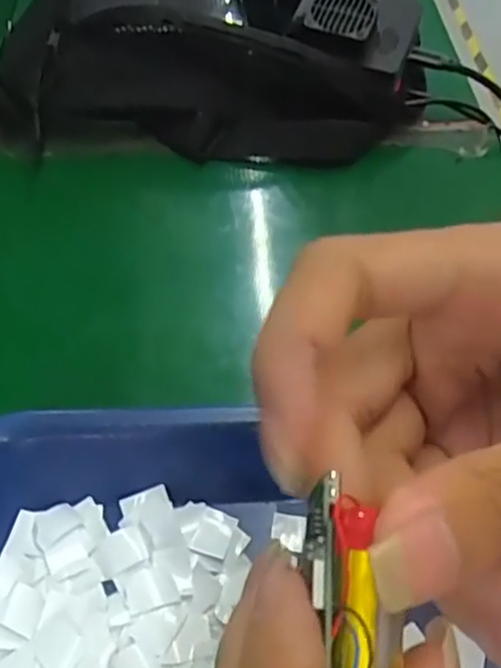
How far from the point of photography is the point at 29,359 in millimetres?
478

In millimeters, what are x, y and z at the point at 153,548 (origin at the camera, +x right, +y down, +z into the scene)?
(-39, 86, 268)

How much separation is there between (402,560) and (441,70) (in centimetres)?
39.6

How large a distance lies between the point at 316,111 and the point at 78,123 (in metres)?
0.151

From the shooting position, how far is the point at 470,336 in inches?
6.04

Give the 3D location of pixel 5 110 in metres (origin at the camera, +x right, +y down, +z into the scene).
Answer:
(-0.153, -0.140, 0.410)

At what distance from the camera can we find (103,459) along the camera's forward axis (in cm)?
27.9

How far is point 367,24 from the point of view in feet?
1.284

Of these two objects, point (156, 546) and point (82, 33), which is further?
point (82, 33)

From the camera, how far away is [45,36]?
0.390 metres

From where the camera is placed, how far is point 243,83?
1.332ft

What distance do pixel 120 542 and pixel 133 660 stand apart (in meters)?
0.046

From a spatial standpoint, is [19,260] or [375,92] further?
[19,260]

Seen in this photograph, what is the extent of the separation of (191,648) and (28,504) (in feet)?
0.300

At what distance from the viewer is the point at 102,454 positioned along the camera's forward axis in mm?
278

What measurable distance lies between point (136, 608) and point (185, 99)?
0.297 metres

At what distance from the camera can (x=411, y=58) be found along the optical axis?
43.7cm

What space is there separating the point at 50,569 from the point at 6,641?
0.029 metres

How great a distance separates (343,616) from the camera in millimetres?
113

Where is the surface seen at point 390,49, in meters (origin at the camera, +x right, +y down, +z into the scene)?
(0.087, -0.177, 0.403)

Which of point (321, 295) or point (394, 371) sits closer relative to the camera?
point (321, 295)

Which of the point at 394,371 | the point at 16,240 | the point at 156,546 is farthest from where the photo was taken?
the point at 16,240

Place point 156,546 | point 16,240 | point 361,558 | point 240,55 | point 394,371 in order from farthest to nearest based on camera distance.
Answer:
point 16,240, point 240,55, point 156,546, point 394,371, point 361,558
